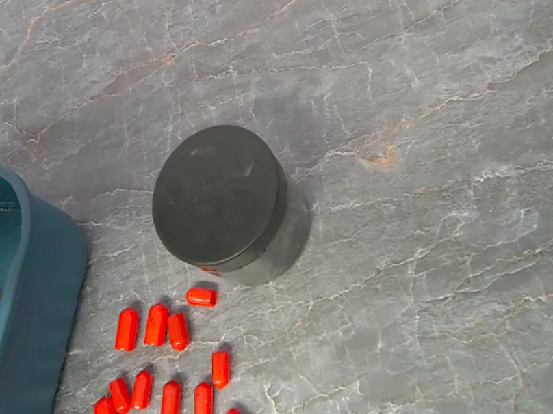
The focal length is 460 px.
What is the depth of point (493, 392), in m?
0.210
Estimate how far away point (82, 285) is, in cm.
30.8
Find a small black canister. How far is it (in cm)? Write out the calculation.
Pixel: (231, 216)
Edge pixels: (168, 249), (284, 172)
Size in pixels = sqrt((284 - 168)^2 + (249 - 172)^2) = 139 px
Real size ≈ 6.6 cm
Depth = focal length * real size / size in pixels = 460 * 6.6 / 139 = 21.8 cm
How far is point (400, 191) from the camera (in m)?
0.254
